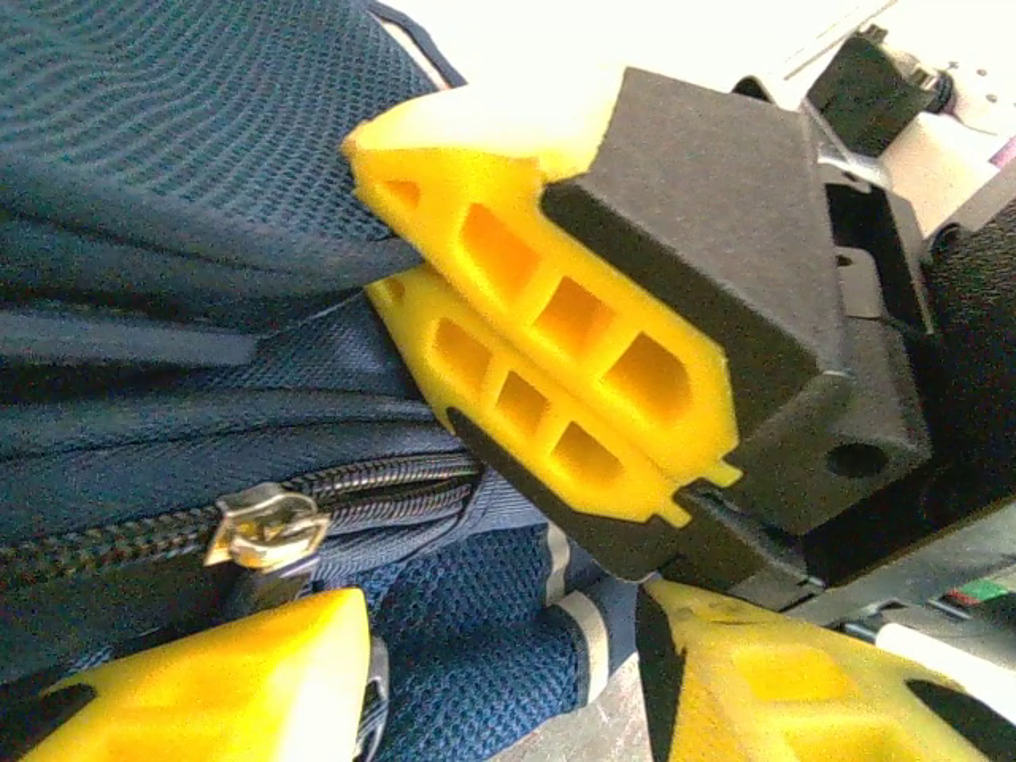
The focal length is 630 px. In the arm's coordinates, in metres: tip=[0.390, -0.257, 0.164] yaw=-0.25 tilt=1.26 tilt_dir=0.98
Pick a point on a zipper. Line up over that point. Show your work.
Zipper: at (262, 527)
Spot straight below the gripper: (508, 613)
Offset right in the picture ~ -0.037 m
Offset up in the picture ~ 0.004 m
Picture right, in the arm's axes = (cos(yaw), sin(yaw)) = (cos(-0.25), sin(-0.25)) = (0.969, -0.247)
Picture up, in the arm's axes = (-sin(yaw), cos(yaw)) = (0.247, 0.969)
Move = offset right * picture right + offset up * picture up = -0.037 * (0.969, -0.247) + 0.004 * (0.247, 0.969) = (-0.035, 0.013) m
Goal = tip + move = (0.390, -0.257) + (-0.035, 0.013) = (0.355, -0.244) m
Length of the move = sqrt((-0.035)**2 + 0.013**2) = 0.037 m
Lined up before the move (within 0.02 m)? 0.037 >= 0.02, so no
